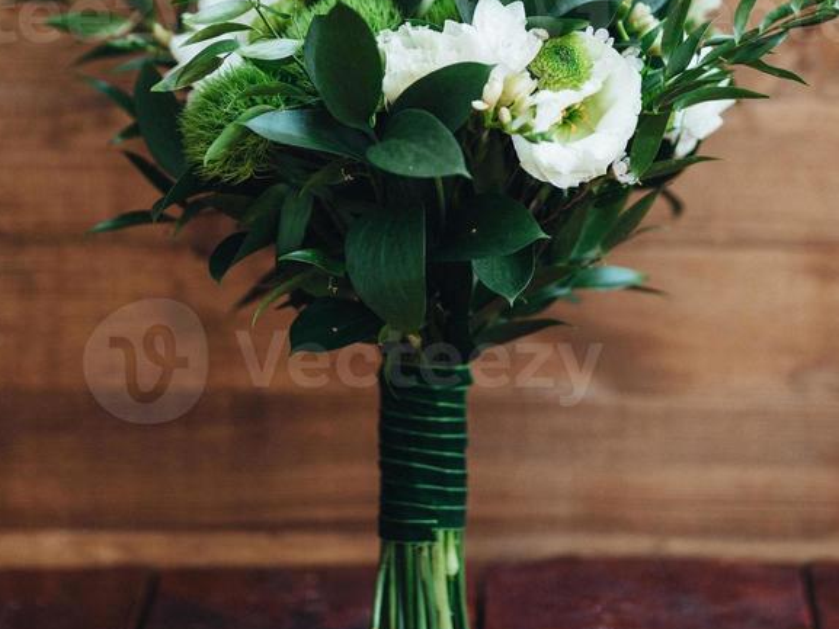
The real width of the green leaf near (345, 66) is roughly 3.0 centimetres.
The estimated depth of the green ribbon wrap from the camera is 90.6 centimetres.
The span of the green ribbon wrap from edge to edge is 4.0 centimetres.
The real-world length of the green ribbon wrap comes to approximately 8.2 centimetres.
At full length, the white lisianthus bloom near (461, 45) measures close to 6.6 centimetres.
